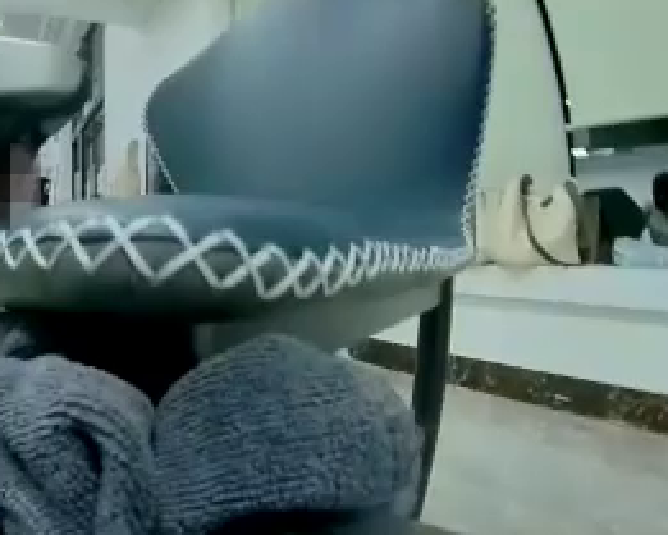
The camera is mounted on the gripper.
Is the point at column 469, row 60 at a shallower depth than the backrest at column 339, row 93? Return JSON.
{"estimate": true}

For this image, determine the depth of the point at column 415, row 108. In m, please. Return JSON.
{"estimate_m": 0.402}

Give me the range from the camera to the point at column 451, row 101. In m, please. Return JSON.
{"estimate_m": 0.389}

